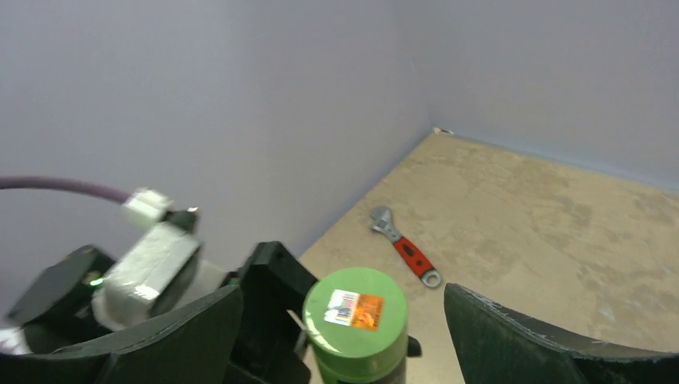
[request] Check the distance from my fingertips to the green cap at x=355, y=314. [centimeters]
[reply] 2.1 cm
